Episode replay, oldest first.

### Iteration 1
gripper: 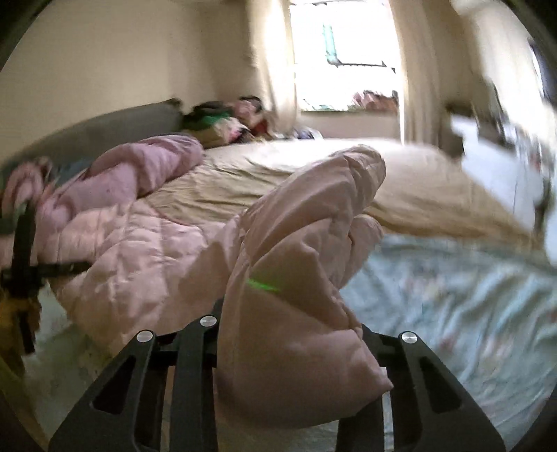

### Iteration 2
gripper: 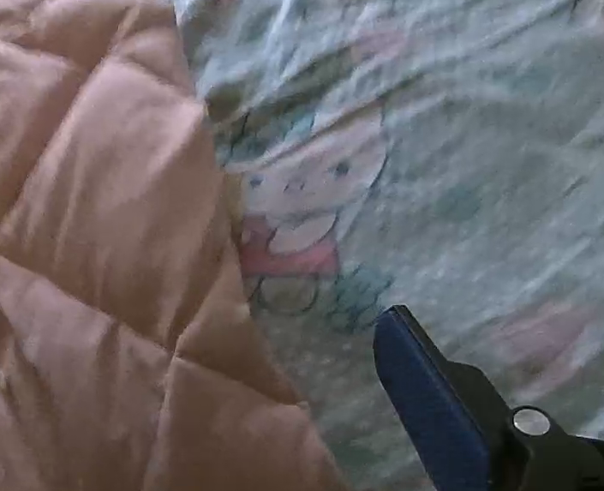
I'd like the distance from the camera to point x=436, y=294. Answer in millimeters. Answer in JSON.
{"result_mm": 183}
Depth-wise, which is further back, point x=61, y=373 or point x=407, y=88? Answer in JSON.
{"result": "point x=407, y=88"}
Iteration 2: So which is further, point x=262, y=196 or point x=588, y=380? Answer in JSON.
{"result": "point x=262, y=196"}
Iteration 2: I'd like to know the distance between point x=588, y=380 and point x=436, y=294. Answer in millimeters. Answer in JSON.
{"result_mm": 64}
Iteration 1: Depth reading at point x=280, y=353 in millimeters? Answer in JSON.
{"result_mm": 60}
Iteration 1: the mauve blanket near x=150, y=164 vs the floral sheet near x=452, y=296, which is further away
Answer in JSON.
{"result": "mauve blanket"}
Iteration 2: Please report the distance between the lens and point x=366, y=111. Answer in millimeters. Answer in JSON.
{"result_mm": 234}
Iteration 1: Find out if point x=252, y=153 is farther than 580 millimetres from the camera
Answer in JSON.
{"result": true}
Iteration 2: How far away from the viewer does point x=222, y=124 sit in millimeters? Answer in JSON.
{"result_mm": 256}
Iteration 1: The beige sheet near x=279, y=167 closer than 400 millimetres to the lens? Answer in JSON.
{"result": false}
